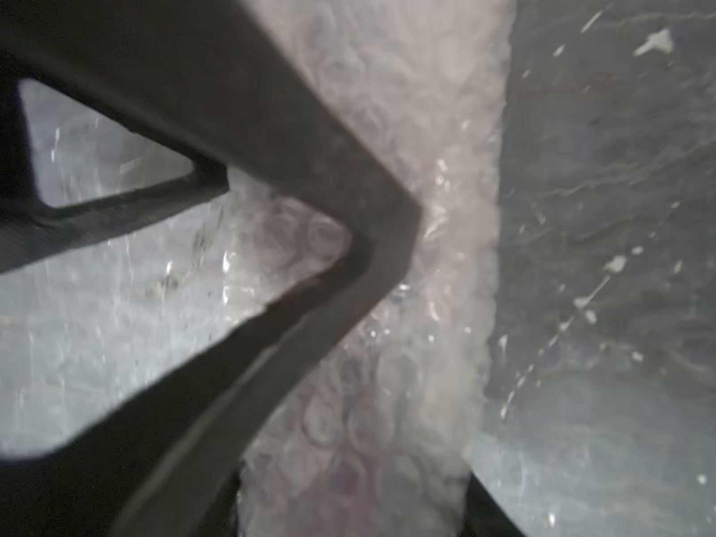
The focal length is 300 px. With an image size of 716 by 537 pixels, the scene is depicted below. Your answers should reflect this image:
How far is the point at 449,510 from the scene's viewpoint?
2.75 inches

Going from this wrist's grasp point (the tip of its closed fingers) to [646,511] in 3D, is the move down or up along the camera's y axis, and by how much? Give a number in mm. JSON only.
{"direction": "down", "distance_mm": 37}

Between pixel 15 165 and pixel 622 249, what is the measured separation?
194mm

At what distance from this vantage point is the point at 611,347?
0.389ft

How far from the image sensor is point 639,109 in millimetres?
112

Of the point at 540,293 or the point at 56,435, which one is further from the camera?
the point at 56,435

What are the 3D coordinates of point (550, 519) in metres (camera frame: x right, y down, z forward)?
(0.077, 0.094, 0.125)

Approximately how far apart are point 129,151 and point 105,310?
0.071m

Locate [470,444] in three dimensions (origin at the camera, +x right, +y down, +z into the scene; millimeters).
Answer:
(46, 67, 126)

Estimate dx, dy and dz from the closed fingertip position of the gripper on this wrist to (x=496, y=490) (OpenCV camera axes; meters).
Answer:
(0.060, 0.034, 0.031)

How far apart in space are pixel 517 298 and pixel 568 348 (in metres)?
0.026

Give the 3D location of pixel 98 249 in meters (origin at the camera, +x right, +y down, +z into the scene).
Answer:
(-0.124, -0.008, 0.137)

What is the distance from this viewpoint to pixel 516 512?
0.126 m

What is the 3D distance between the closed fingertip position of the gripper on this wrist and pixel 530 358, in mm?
78

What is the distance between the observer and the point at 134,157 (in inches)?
5.20

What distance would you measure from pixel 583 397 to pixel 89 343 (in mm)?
221

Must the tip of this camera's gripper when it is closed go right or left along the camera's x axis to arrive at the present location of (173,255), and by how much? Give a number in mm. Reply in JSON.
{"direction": "left", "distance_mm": 81}

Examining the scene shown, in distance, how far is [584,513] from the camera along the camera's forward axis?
0.406ft

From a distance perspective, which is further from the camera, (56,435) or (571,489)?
(56,435)

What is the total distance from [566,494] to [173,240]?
193mm

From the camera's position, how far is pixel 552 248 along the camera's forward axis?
0.118 meters

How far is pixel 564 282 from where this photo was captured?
11.9 centimetres

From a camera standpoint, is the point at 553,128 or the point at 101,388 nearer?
the point at 553,128

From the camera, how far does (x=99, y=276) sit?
0.454 ft

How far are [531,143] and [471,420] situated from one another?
0.104m
